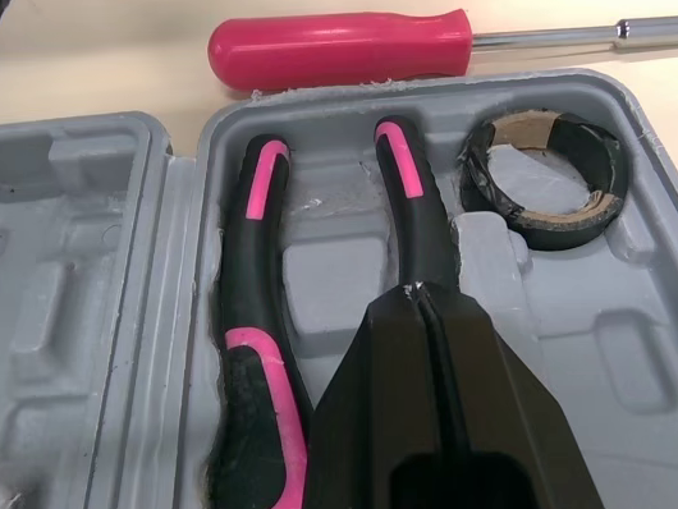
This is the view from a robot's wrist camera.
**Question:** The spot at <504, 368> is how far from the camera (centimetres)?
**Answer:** About 6.6 centimetres.

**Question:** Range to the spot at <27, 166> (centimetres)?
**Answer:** Roughly 15.5 centimetres.

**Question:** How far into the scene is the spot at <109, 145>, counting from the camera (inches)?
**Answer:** Close to 5.7 inches.

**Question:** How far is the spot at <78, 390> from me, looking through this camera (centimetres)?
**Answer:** The camera is 12.1 centimetres from the spot at <78, 390>.

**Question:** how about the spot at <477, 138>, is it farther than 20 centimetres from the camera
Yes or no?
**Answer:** no

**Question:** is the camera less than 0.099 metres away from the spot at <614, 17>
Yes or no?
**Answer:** no

